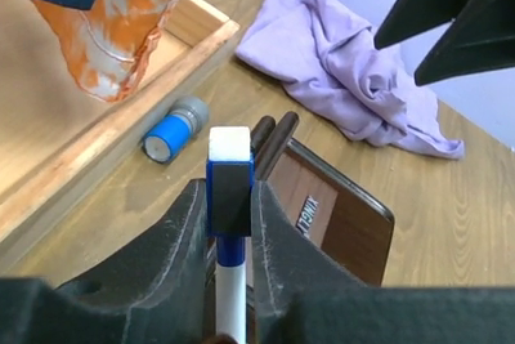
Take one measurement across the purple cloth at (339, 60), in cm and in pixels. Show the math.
True size: about 33.6 cm
Edge pixels: (264, 3), (462, 153)
Apparent size = sqrt((462 - 264)^2 + (153 - 3)^2) = 248 px
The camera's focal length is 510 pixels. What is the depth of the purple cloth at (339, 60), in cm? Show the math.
Distance = focal length * true size / apparent size = 510 * 33.6 / 248 = 69.1 cm
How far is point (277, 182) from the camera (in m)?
0.25
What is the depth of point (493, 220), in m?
0.60
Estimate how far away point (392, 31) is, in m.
0.43
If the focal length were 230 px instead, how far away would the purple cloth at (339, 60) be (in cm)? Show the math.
Distance = focal length * true size / apparent size = 230 * 33.6 / 248 = 31.2 cm
